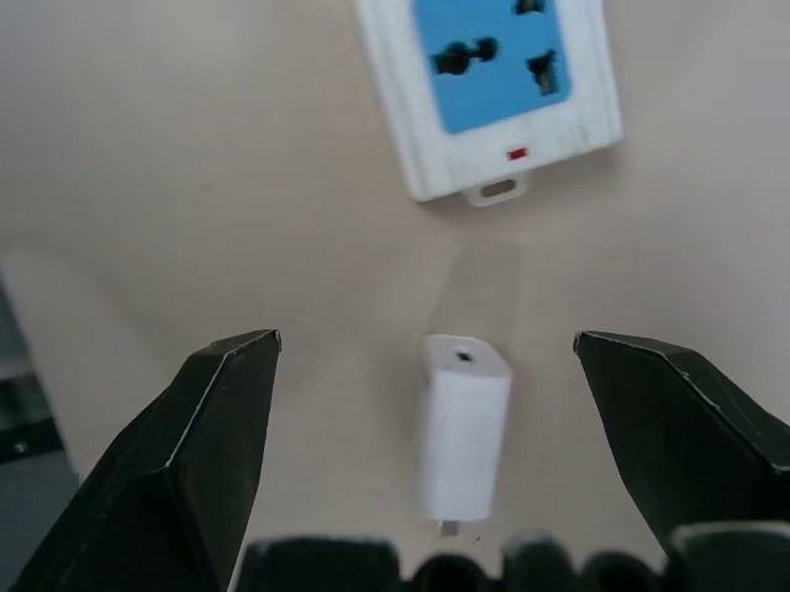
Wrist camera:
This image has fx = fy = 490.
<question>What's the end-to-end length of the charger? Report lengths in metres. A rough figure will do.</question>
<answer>0.06 m</answer>
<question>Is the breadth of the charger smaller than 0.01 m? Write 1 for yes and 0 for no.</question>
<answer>0</answer>
